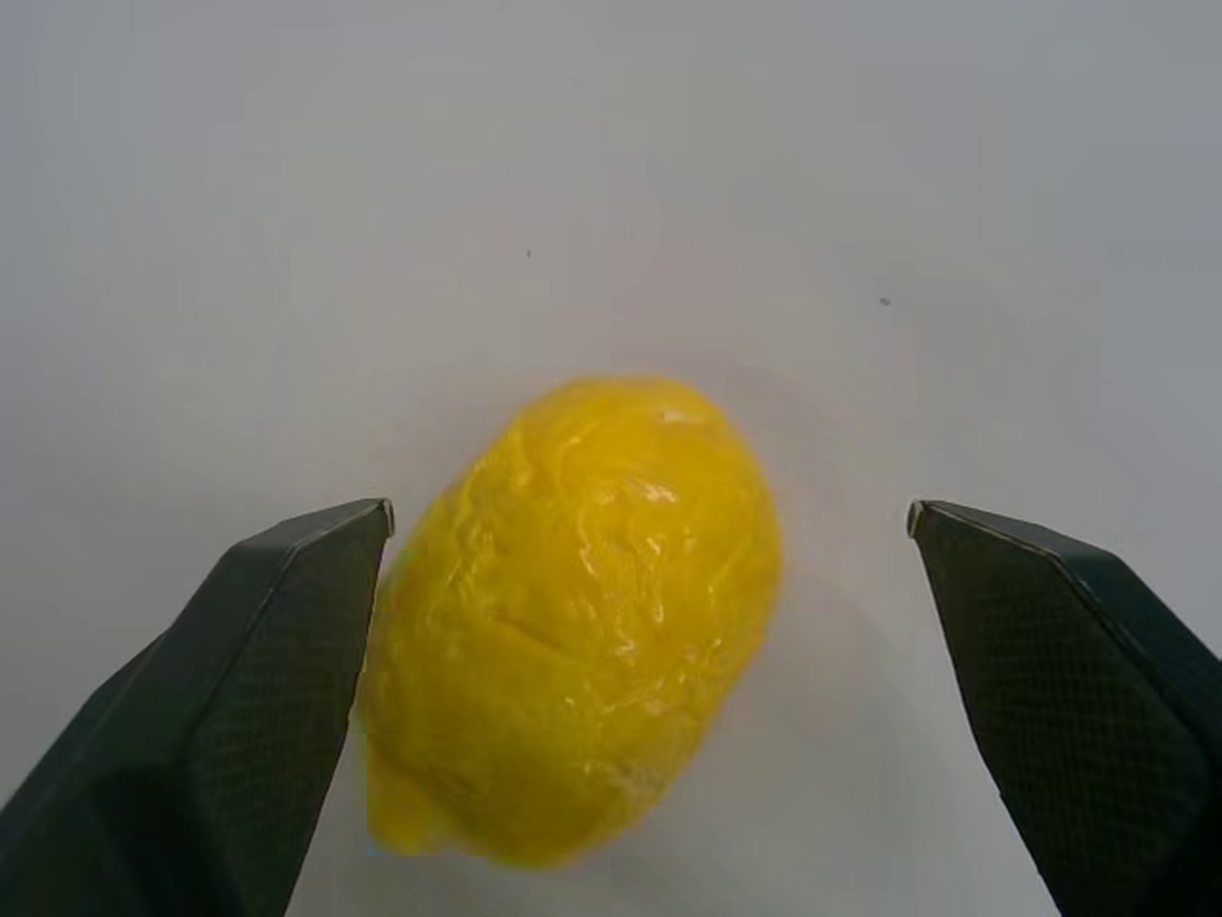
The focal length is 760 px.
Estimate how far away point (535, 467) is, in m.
0.09
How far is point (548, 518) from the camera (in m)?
0.09
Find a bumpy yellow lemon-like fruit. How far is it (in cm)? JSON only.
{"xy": [575, 606], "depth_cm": 8.7}
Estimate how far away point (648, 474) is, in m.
0.09
